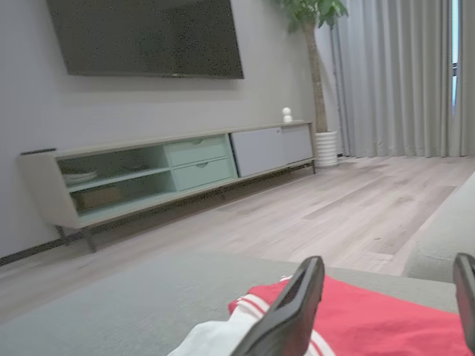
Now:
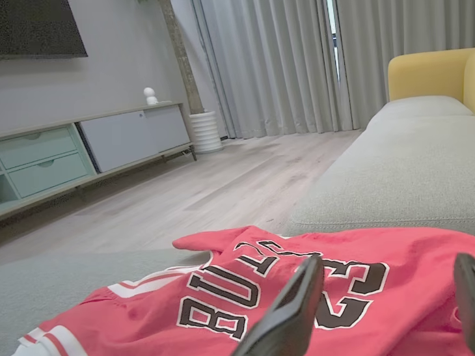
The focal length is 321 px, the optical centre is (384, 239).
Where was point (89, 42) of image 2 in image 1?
[246, 67]
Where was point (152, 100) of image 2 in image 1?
[288, 118]
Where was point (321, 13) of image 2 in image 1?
[445, 45]
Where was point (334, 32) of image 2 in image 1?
[455, 62]
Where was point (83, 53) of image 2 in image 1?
[241, 76]
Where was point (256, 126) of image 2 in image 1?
[369, 147]
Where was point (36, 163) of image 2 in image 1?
[195, 163]
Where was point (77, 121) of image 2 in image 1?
[229, 132]
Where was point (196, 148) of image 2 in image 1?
[316, 163]
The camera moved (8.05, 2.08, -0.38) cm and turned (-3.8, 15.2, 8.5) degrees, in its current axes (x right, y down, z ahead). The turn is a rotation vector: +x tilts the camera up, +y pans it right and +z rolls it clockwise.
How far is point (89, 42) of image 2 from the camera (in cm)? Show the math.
Same point in image 1: (246, 67)
Lens distortion: too large to triangulate
Estimated depth ≈ 217.5 cm
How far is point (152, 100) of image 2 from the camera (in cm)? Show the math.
Same point in image 1: (288, 118)
Lens distortion: too large to triangulate
Estimated depth ≈ 256.9 cm
